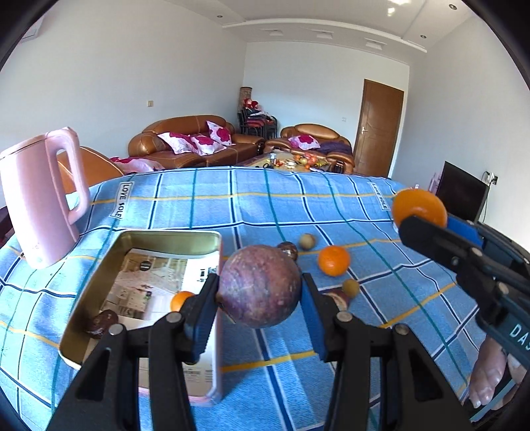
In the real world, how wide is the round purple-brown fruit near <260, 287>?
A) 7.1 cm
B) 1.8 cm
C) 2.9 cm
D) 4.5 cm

D)

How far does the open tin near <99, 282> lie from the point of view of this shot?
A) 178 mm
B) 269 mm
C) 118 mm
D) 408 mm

A)

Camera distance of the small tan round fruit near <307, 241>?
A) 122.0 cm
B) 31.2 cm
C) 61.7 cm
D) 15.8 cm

B)

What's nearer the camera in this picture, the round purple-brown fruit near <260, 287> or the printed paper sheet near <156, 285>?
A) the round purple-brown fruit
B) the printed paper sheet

A)

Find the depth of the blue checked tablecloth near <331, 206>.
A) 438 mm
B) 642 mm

A)

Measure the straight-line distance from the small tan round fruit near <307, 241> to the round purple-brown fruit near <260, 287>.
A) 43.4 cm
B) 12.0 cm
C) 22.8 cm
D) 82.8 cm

C)

